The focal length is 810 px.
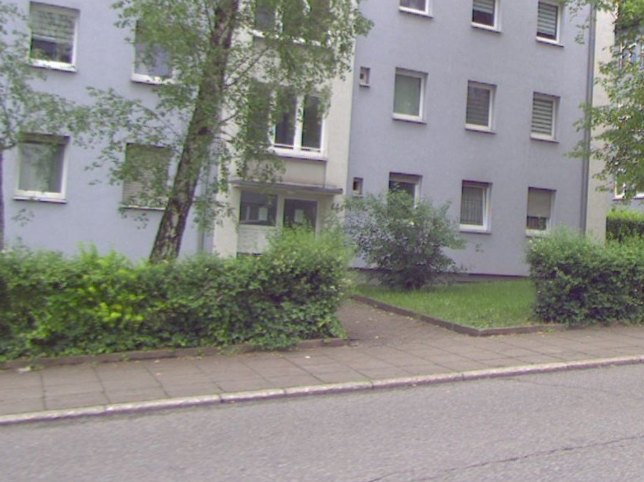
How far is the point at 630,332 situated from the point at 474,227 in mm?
11032

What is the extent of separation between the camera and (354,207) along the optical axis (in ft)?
68.7

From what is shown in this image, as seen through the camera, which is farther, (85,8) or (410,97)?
(410,97)

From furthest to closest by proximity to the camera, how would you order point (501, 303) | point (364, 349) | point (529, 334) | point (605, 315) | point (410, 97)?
point (410, 97) > point (501, 303) > point (605, 315) > point (529, 334) > point (364, 349)

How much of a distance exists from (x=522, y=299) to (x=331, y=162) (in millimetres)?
8236

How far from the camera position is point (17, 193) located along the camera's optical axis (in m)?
18.6

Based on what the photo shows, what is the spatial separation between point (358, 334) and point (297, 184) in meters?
8.43

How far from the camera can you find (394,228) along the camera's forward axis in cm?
1770

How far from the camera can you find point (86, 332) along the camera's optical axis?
9.82 m

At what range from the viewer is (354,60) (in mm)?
20849

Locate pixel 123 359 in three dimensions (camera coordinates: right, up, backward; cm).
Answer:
(-218, -128, -978)

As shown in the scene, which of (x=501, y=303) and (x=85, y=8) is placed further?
(x=85, y=8)

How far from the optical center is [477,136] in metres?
22.1

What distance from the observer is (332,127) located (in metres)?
20.5

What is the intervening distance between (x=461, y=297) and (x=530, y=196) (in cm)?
971

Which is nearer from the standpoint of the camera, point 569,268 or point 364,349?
point 364,349

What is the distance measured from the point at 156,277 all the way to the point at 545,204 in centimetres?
1578

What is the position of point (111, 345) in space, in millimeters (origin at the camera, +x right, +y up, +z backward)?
(-2323, -1134, -9846)

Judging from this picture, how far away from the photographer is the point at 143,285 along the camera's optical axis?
997cm

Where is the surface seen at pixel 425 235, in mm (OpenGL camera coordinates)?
(2296, 123, -17796)

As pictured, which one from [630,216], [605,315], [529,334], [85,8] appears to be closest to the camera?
[529,334]

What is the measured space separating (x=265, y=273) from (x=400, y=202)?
6.61m

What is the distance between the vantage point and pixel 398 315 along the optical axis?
538 inches
